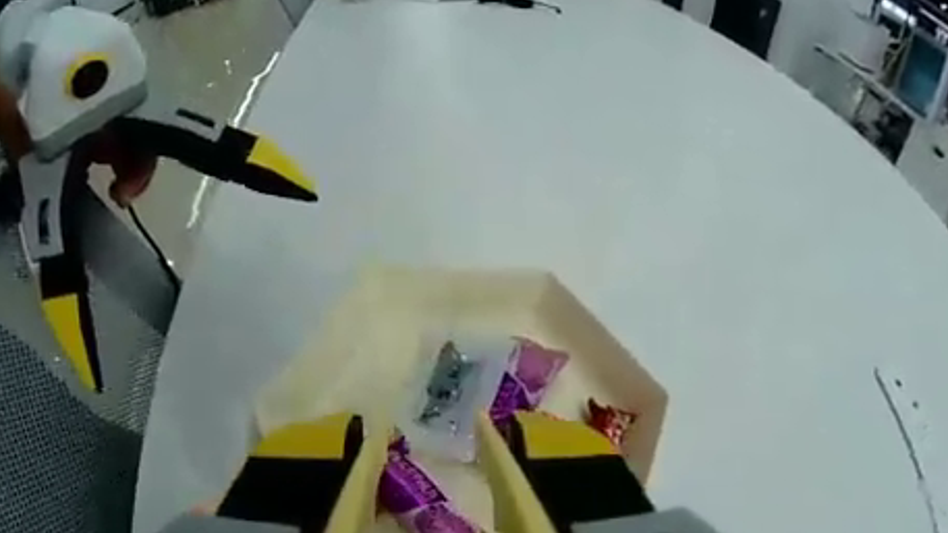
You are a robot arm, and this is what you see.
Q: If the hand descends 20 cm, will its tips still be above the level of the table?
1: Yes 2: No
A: 2
